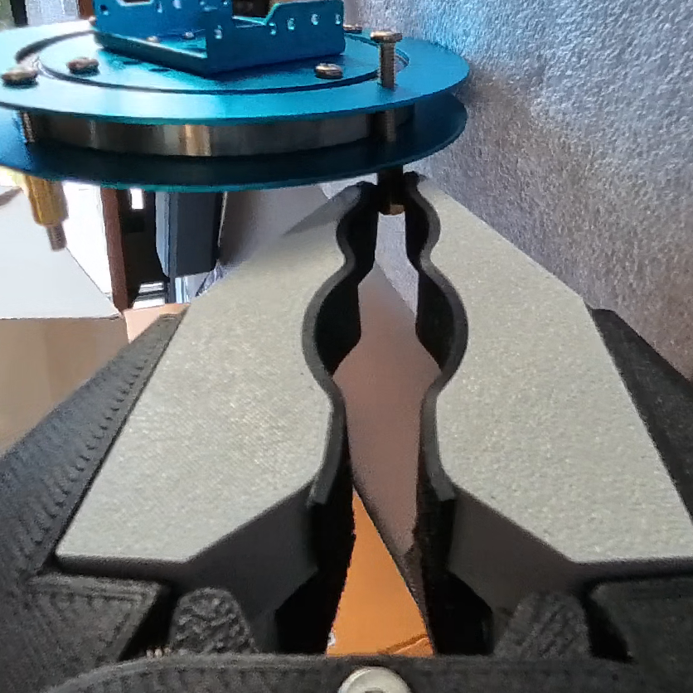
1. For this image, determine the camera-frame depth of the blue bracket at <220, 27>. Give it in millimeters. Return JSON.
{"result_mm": 131}
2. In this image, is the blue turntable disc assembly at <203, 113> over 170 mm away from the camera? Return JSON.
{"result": false}
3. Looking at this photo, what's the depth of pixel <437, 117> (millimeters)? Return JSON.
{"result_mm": 142}
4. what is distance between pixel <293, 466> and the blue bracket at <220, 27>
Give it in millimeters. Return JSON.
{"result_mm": 97}
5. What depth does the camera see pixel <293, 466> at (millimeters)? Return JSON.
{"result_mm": 77}
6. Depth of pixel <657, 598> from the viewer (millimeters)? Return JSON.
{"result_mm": 63}
